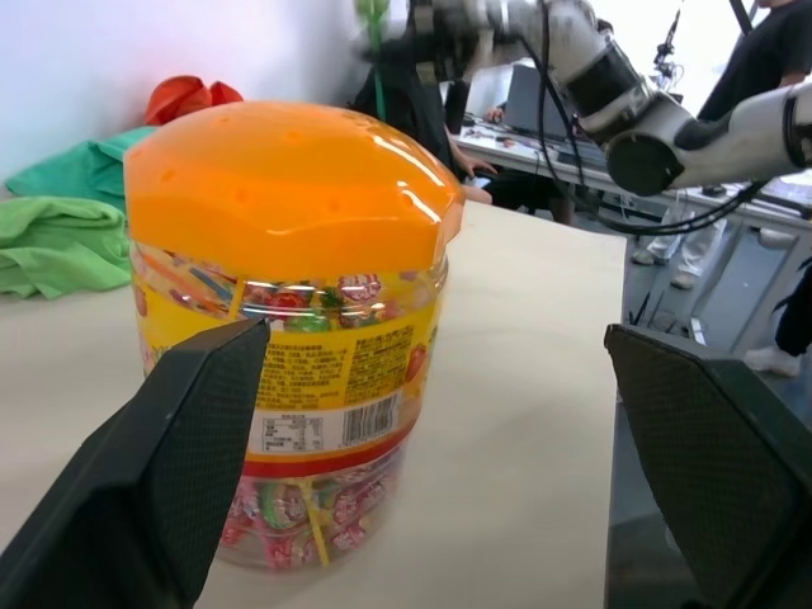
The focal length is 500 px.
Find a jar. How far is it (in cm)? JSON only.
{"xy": [292, 255], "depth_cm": 15.3}
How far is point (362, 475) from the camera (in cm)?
22.2
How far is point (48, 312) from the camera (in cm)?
41.7
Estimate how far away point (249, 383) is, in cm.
8.9
